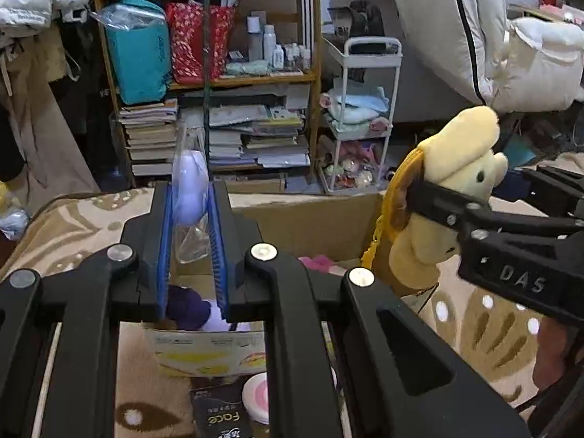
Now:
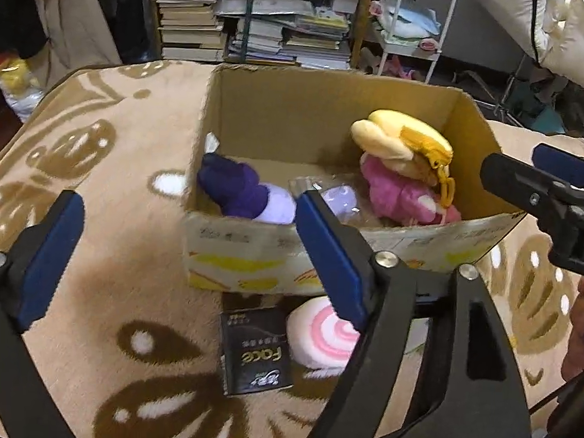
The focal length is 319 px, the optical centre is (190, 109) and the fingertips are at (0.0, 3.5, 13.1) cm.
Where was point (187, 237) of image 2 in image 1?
[151, 342]
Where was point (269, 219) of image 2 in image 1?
[212, 327]
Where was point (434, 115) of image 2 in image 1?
[357, 222]
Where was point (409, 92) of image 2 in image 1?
[324, 209]
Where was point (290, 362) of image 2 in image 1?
[250, 421]
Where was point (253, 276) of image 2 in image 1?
[208, 364]
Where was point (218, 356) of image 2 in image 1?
[192, 421]
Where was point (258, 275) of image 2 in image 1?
[212, 363]
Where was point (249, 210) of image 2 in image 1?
[197, 321]
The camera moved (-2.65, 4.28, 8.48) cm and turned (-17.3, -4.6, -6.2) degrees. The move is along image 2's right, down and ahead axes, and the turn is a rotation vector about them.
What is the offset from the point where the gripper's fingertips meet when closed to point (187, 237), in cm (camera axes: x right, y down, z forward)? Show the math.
In image 1: (151, 342)
Lens distortion: too large to triangulate
Depth ~ 16.0 cm
Right of the camera ~ -0.1 cm
Down from the camera ~ 6.8 cm
Offset = (right, down, depth) - fingertips = (-0.1, 6.8, 16.0) - (0.0, 3.5, 13.1) = (-0.1, 3.3, 2.9) cm
Is that point where the fingertips would close? no
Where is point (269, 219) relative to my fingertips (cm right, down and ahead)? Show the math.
In image 1: (212, 327)
Lens distortion: too large to triangulate
Depth ~ 19.0 cm
Right of the camera ~ 5.0 cm
Down from the camera ~ 7.0 cm
Offset = (right, down, depth) - fingertips = (5.0, 7.0, 19.0) - (0.0, 3.5, 13.1) = (5.0, 3.5, 5.9) cm
Is that point where the fingertips would close? no
